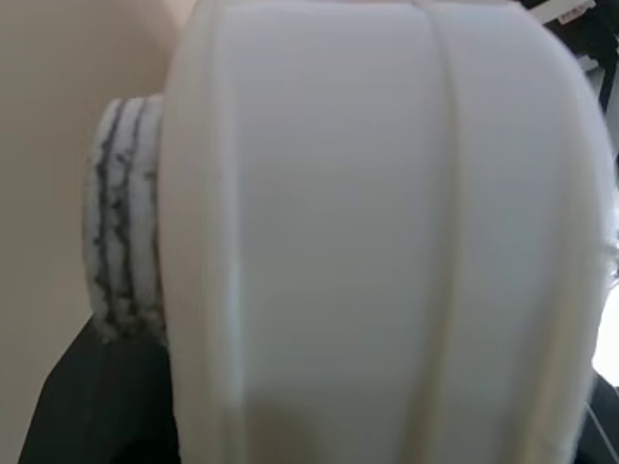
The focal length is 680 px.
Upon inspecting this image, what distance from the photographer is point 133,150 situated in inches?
2.32

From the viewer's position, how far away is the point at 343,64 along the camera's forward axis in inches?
2.23

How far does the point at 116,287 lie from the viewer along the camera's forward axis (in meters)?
0.060

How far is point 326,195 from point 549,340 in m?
0.024

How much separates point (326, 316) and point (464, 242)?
0.042 ft

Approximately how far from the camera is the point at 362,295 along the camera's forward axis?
57 mm

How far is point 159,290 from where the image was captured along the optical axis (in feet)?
0.198

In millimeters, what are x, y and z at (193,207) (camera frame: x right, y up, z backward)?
(-10, 2, -55)

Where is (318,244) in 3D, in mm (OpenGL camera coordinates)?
(1, -1, -55)

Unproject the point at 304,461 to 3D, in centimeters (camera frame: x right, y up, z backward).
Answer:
(-0.1, -2.0, -6.2)

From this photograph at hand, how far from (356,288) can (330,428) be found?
0.014 meters

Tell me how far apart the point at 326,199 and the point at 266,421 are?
21mm

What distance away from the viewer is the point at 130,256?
0.195 ft

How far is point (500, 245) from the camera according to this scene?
0.058 metres

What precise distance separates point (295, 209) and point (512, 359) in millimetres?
24

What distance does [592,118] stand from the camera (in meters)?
0.061

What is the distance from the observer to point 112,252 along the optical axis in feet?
0.194
